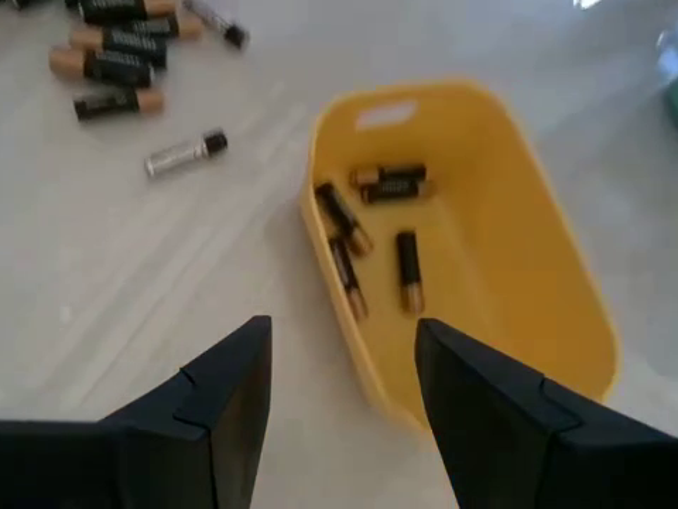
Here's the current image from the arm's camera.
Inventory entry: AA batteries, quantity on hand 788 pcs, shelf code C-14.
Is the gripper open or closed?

It is open.

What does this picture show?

A gripper's two black jaws are over a pale surface with a yellow bin holding several batteries, and more batteries lie outside it at the upper left.

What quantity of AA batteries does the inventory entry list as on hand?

788 pcs

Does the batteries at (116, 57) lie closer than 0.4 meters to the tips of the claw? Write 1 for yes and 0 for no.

1

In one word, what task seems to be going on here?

Sorting

